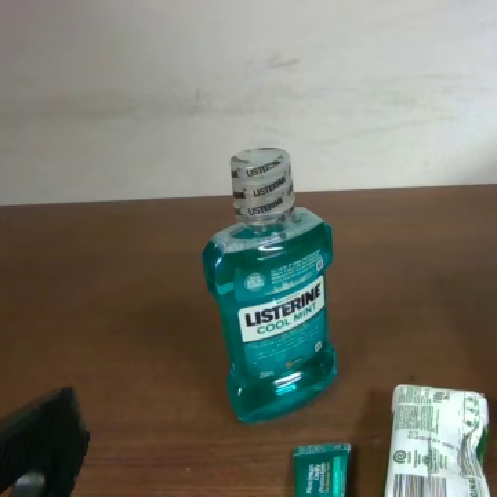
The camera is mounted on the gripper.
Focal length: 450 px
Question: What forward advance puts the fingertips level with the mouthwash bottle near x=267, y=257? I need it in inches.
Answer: ~6 inches

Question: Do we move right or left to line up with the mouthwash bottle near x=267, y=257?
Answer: Left

